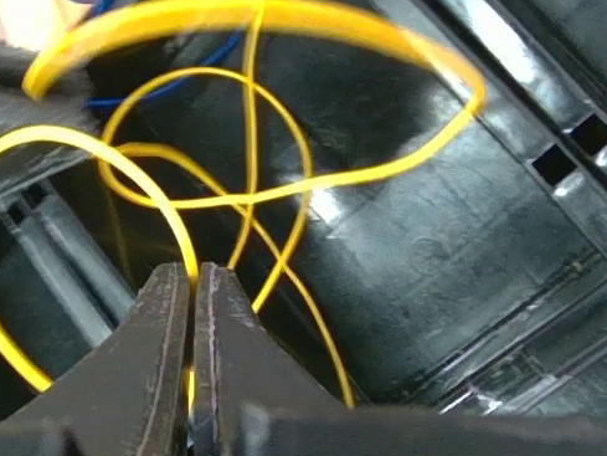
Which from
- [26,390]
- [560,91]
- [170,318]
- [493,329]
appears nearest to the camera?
[170,318]

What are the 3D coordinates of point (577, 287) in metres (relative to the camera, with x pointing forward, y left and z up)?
(0.183, -0.058, -0.013)

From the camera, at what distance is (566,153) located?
0.18 m

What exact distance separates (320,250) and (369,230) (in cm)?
1.9

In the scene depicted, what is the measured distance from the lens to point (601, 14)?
242mm

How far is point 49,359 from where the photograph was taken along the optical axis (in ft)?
1.09

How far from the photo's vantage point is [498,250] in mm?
261

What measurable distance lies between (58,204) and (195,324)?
0.429 ft

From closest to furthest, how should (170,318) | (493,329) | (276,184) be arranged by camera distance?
(170,318), (493,329), (276,184)

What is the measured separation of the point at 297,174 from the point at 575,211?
12.1 cm

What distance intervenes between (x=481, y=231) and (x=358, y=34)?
0.07 metres

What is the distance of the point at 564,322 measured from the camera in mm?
180

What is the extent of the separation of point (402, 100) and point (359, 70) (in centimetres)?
1.8

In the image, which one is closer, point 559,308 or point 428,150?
point 559,308

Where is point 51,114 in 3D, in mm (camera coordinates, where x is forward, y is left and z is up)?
(143, 47, 21)

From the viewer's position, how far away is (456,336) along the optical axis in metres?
0.27

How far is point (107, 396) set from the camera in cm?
8.4

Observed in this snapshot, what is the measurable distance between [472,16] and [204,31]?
0.426ft

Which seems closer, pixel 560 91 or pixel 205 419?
pixel 205 419

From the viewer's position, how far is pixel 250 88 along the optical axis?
28.3 centimetres

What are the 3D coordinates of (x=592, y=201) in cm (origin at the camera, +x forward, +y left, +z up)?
(17.5, -5.9, 0.6)

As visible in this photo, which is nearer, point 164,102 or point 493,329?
point 493,329

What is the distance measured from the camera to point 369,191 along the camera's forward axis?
0.27 meters
